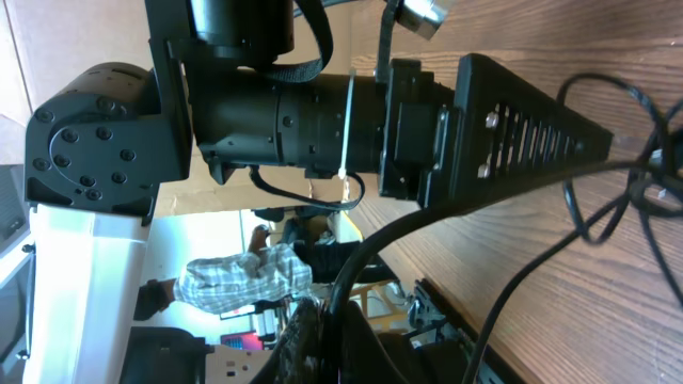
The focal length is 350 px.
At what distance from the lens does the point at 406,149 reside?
155 millimetres

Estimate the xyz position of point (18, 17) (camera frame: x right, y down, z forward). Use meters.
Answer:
(-0.565, -0.306, 0.609)

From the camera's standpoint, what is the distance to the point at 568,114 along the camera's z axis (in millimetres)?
151

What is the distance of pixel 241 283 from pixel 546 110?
149.3 cm

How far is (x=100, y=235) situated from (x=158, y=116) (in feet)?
0.27

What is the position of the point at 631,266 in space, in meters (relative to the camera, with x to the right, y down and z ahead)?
(0.238, 0.061, 0.279)

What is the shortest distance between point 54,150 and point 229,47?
0.09 m

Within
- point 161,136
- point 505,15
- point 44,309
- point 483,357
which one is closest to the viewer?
point 161,136

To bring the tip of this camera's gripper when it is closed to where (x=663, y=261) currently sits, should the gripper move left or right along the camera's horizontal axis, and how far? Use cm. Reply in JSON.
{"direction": "right", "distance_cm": 24.4}

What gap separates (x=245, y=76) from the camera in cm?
18.1

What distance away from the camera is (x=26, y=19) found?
24.13 inches

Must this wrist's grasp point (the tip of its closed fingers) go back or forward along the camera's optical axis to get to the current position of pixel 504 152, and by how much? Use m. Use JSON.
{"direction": "forward", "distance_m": 0.052}

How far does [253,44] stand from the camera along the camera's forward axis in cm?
16.5

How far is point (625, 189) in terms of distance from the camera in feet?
0.91

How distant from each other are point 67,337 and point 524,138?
0.934 ft

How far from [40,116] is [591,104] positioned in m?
0.38

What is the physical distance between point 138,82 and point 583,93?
344 millimetres

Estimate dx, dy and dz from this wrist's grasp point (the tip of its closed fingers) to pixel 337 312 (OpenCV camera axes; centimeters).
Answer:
(0.0, -0.6, -1.2)

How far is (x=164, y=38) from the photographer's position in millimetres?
155

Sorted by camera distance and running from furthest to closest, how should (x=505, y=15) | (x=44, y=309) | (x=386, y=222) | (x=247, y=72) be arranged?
1. (x=386, y=222)
2. (x=505, y=15)
3. (x=44, y=309)
4. (x=247, y=72)

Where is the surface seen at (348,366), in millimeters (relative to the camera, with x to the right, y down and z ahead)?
(2, 31, 61)

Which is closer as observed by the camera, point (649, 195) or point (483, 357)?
point (649, 195)

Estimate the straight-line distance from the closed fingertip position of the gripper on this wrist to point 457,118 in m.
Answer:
0.09

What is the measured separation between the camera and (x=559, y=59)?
0.32 m

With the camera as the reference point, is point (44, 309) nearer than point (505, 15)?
Yes

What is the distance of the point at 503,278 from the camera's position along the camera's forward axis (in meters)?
0.42

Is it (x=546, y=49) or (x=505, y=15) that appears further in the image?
(x=505, y=15)
